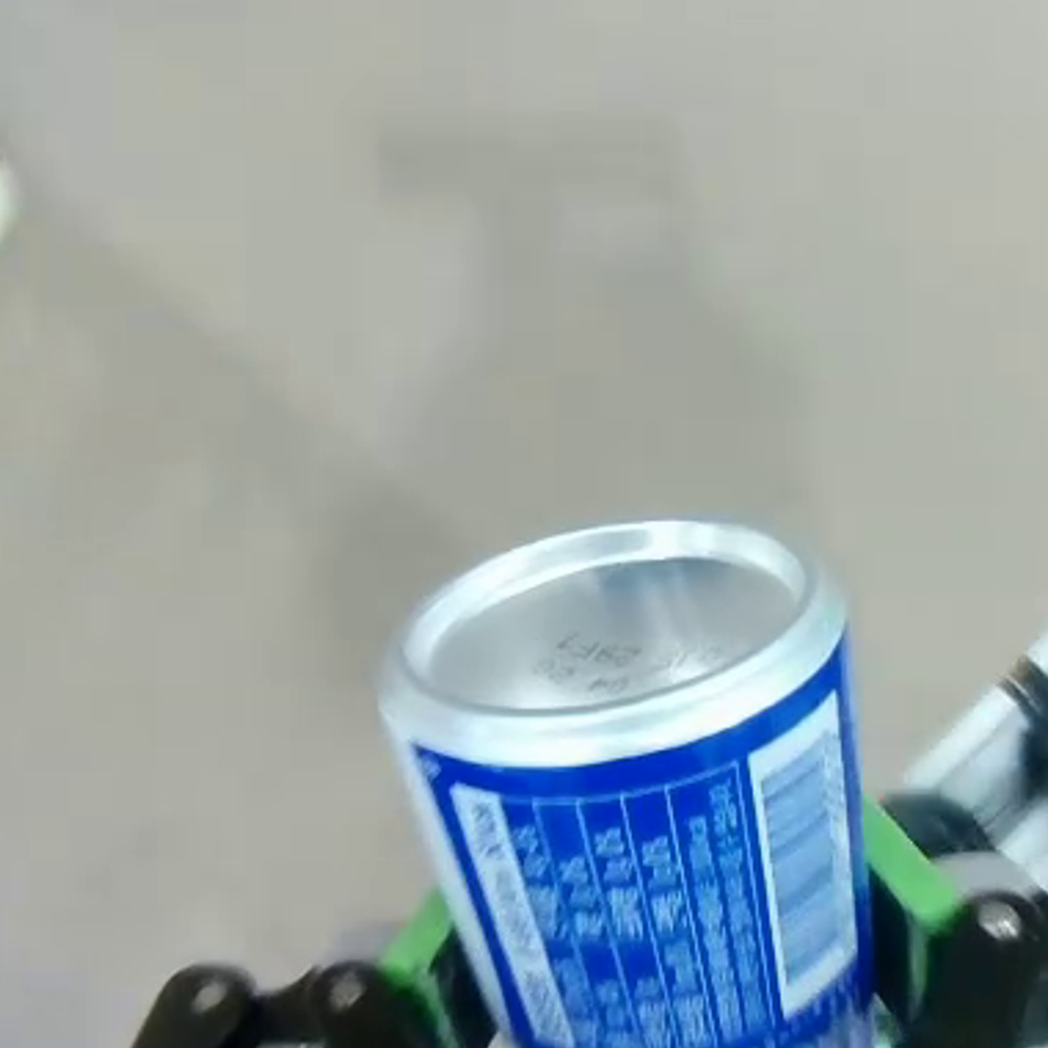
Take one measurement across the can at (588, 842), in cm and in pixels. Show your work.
Physical span: about 4.7 cm
Opposite edges: (435, 855), (858, 820)
Span in pixels = sqrt((858 - 435)^2 + (855 - 820)^2) = 424 px
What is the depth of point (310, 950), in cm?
34.1
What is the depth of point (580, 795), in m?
0.092
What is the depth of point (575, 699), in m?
0.096
